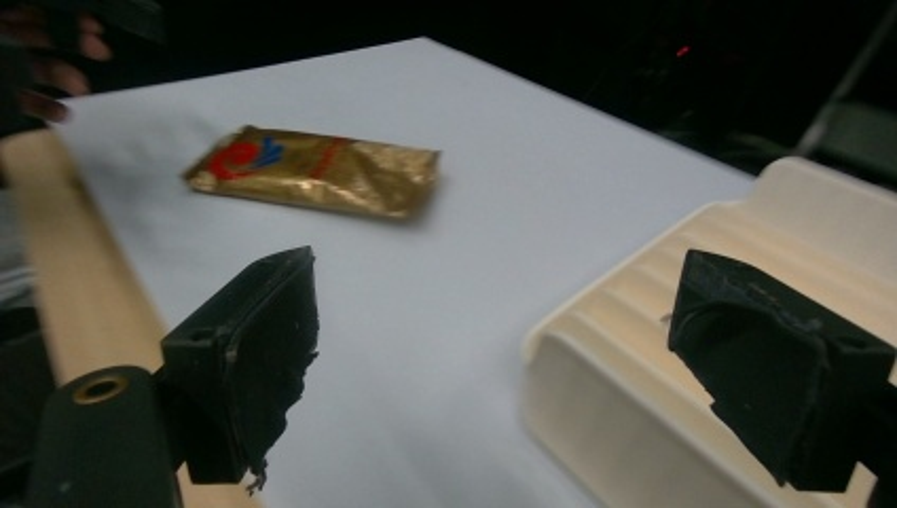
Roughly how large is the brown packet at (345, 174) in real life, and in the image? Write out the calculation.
Real size: about 19.5 cm
Opposite edges: (206, 156), (433, 186)
Size in pixels = sqrt((433 - 206)^2 + (186 - 156)^2) = 229 px
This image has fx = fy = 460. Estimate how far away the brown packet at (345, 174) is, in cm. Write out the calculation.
Depth = focal length * real size / size in pixels = 460 * 19.5 / 229 = 39.2 cm
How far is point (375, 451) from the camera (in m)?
0.22
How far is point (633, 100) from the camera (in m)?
1.77
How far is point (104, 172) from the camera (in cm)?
39.0
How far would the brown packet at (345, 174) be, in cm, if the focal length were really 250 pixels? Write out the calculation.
Depth = focal length * real size / size in pixels = 250 * 19.5 / 229 = 21.3 cm
